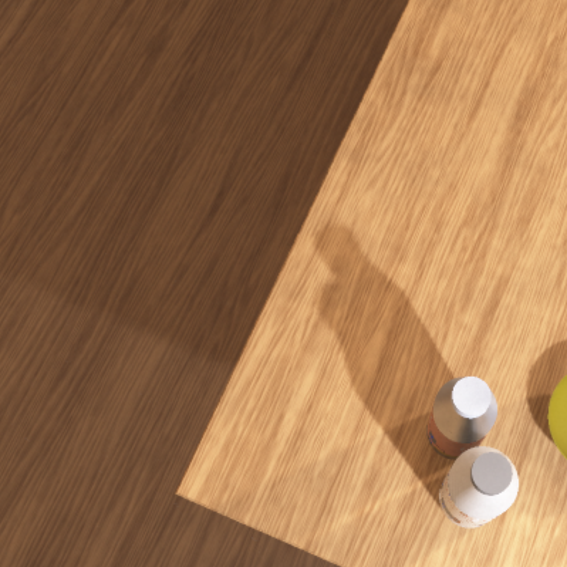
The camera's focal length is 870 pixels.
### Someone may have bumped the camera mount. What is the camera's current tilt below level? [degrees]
70

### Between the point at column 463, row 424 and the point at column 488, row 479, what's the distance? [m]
0.06

